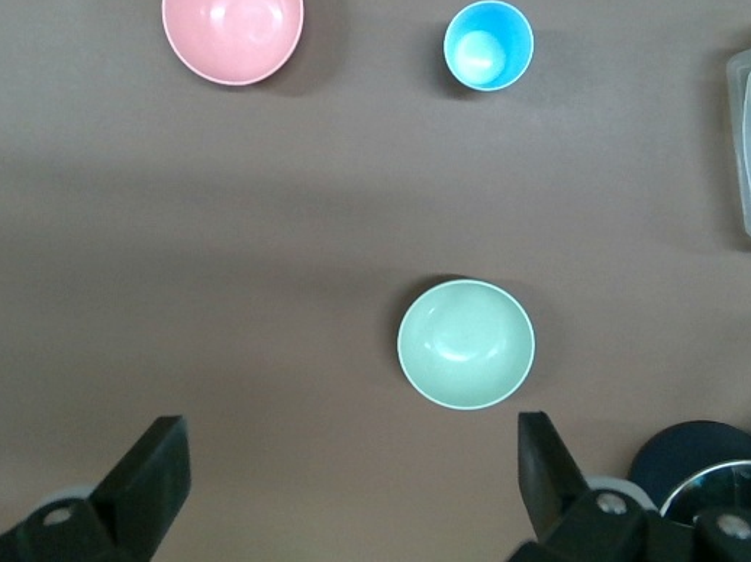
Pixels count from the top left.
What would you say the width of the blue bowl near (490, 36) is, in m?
Somewhere near 0.081 metres.
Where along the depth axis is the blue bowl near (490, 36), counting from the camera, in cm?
Looks like 54.2 centimetres.
